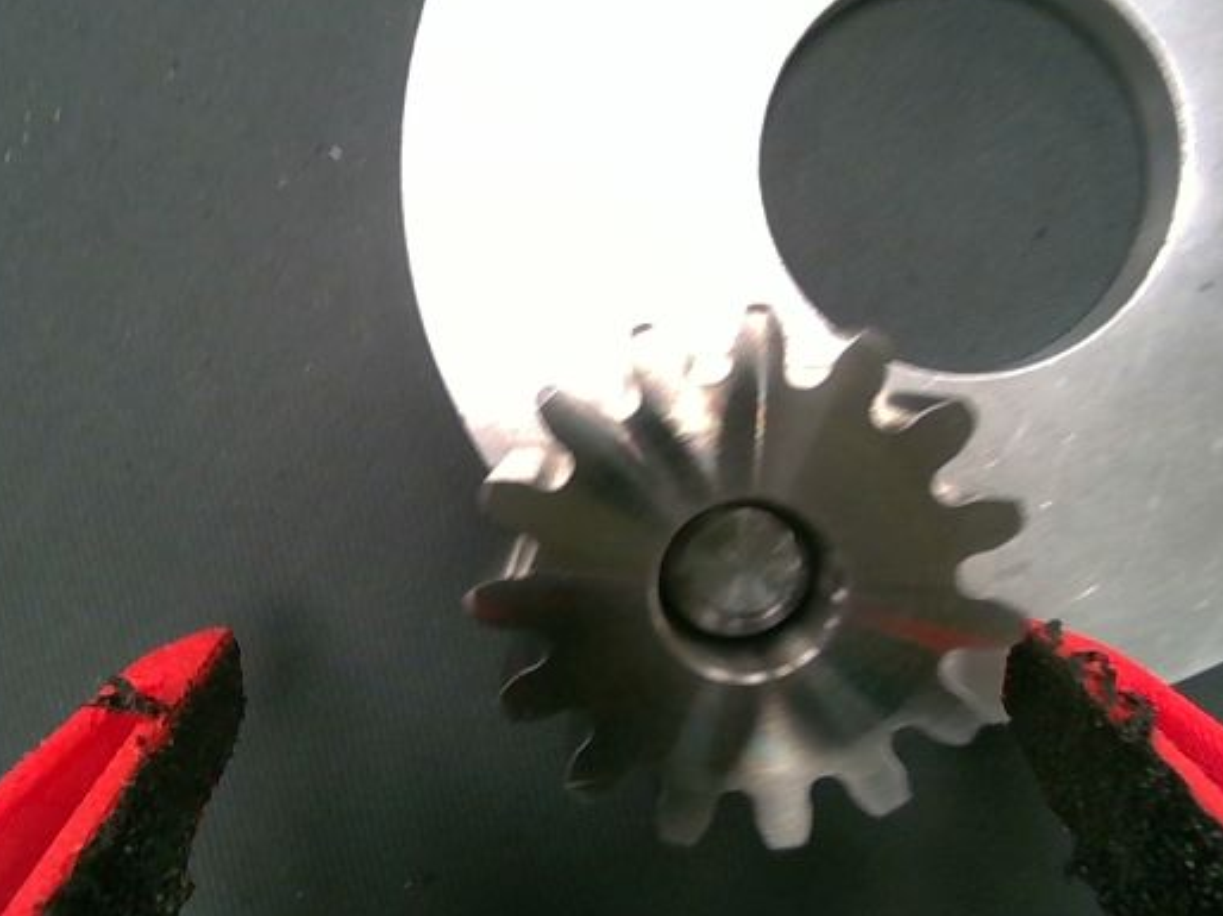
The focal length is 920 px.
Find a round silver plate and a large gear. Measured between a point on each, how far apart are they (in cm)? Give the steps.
Round silver plate: pixel (615, 22), depth ~ 11.4 cm
Large gear: pixel (731, 581), depth ~ 8.7 cm
Offset in the image plane ~ 6.6 cm
Depth offset = 11.4 - 8.7 = 2.7 cm
Distance = sqrt(offset in the image plane**2 + depth offset**2) = sqrt(6.6**2 + 2.7**2) = 7.1 cm
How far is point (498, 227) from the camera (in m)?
0.117
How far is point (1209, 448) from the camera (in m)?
0.115
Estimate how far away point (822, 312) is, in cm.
12.0
